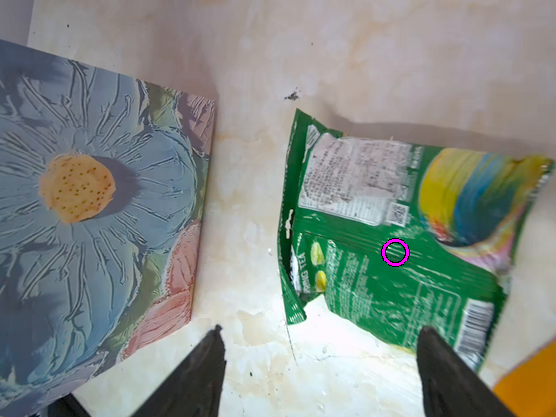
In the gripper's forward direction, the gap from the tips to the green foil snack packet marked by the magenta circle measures 2.4 in.
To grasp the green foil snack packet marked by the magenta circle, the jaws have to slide right.
